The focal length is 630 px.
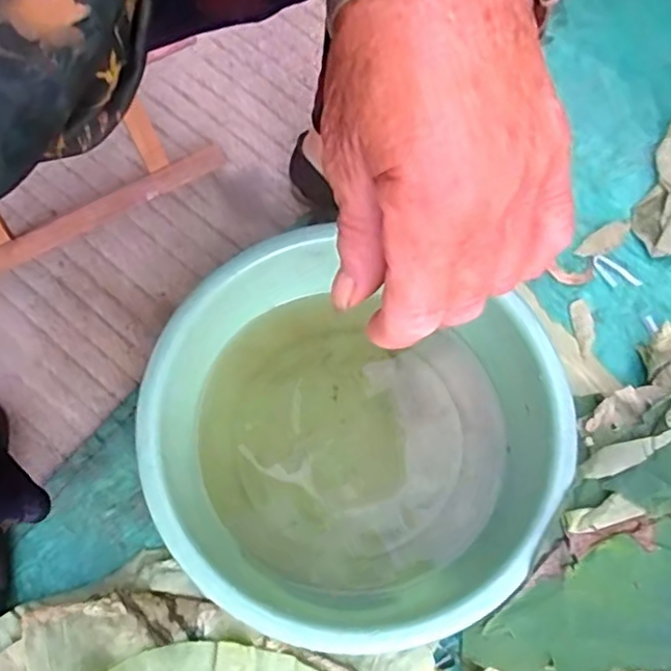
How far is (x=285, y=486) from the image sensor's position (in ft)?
1.891

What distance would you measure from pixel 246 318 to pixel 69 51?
1.100ft

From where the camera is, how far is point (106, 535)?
551mm

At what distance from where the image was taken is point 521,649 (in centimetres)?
48.8

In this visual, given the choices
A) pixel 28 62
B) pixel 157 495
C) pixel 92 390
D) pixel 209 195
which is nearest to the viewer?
pixel 28 62

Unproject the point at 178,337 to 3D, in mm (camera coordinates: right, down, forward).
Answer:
(-133, 2, 523)

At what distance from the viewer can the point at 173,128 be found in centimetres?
71.6

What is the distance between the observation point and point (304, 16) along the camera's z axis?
768 mm

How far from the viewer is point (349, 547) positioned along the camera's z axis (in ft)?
1.817

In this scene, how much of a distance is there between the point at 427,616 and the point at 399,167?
0.382 m

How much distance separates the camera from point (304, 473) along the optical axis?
584mm

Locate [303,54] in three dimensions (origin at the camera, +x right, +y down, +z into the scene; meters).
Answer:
(-0.039, -0.315, 0.752)

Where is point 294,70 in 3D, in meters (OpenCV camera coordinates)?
(-0.049, -0.295, 0.744)

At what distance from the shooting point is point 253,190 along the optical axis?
2.268ft

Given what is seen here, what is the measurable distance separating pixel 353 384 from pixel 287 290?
0.375 feet

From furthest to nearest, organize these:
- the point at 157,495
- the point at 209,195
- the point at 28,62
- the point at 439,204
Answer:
the point at 209,195 > the point at 157,495 > the point at 28,62 > the point at 439,204

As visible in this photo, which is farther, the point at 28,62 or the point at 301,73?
the point at 301,73

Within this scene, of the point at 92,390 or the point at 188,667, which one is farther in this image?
the point at 92,390

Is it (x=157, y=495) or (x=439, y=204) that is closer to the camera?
(x=439, y=204)

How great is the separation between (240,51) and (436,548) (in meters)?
0.579

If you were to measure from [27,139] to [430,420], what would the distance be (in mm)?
439

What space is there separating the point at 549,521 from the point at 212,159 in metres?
0.484

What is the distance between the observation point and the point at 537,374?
1.749 feet
